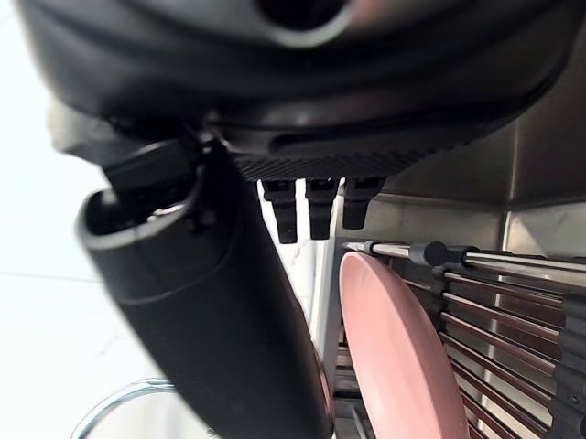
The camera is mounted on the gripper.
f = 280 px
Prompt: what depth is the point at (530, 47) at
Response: 4.7 centimetres

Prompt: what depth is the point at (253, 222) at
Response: 6.7 centimetres

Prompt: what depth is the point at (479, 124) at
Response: 5.9 centimetres

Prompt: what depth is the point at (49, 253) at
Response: 41.6 centimetres

